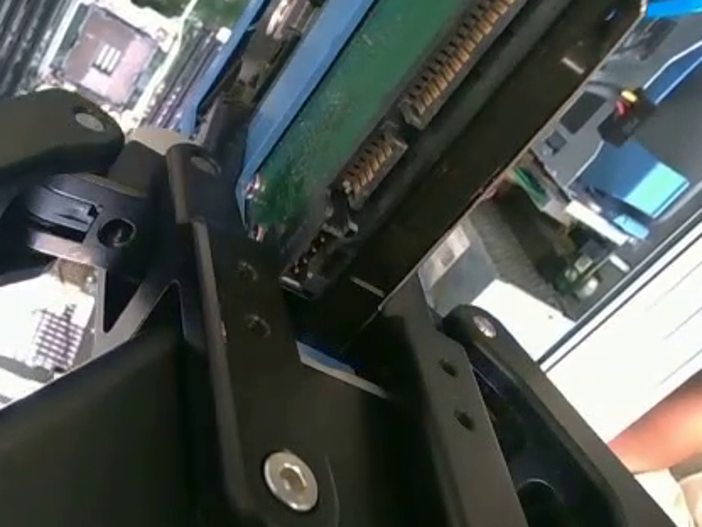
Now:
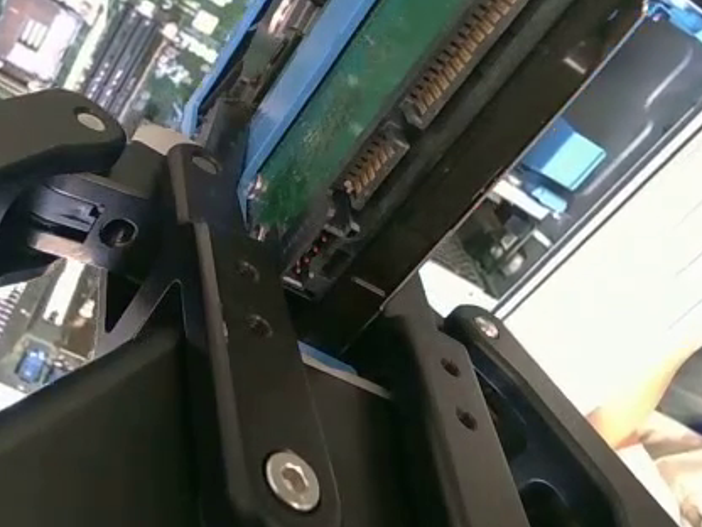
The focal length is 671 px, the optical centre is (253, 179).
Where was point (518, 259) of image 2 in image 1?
[593, 282]
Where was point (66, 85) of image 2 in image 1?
[135, 107]
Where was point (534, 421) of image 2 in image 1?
on the gripper
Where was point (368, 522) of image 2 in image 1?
on the gripper
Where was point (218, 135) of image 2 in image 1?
on the gripper
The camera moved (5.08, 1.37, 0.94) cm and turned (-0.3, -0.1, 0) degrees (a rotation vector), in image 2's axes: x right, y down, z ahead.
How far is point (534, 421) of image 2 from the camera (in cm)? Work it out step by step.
In image 1: it moves with the camera, so can't triangulate
Estimated depth ≈ 10.4 cm
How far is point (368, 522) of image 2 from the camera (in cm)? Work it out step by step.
In image 1: it moves with the camera, so can't triangulate
Estimated depth ≈ 7.5 cm
